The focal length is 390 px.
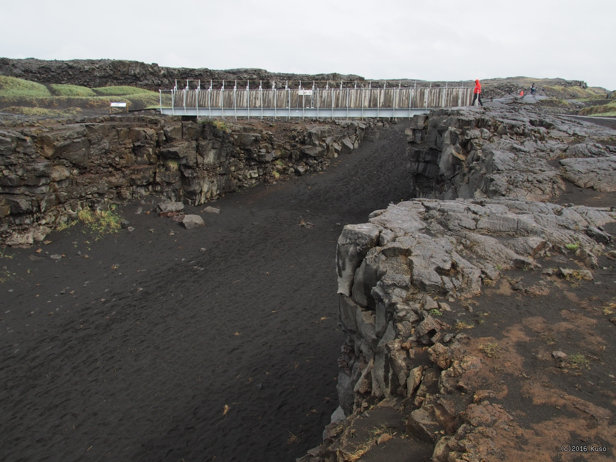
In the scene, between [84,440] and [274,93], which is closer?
[84,440]

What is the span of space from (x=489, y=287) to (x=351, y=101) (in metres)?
20.0

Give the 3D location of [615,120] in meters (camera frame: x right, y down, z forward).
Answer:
(16.61, -6.00, 21.23)

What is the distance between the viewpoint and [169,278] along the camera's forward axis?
54.4ft

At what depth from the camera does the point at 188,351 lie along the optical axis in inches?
485

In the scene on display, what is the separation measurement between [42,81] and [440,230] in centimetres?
4344

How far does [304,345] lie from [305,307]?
220 cm

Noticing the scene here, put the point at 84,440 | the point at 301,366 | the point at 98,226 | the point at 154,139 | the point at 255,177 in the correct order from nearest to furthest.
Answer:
1. the point at 84,440
2. the point at 301,366
3. the point at 98,226
4. the point at 154,139
5. the point at 255,177

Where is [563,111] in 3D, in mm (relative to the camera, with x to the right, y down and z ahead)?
(18746, -8746, 28844)

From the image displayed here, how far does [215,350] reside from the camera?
12.3 metres

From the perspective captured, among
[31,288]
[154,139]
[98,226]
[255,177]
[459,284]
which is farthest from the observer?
[255,177]

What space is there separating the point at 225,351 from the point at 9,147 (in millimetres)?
13363

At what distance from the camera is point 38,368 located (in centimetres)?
1150

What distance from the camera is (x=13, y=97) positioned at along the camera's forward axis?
28.6 metres

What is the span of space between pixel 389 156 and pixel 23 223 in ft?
87.9

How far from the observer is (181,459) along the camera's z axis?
28.8 feet

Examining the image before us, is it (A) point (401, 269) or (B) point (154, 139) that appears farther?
(B) point (154, 139)

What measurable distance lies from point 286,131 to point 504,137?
19040 mm

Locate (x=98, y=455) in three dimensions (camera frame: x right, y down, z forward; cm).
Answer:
(-473, 507, 889)

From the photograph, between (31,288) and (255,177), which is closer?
(31,288)

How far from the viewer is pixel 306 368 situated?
11445mm

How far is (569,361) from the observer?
5.32 metres

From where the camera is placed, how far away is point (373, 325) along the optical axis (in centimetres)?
757
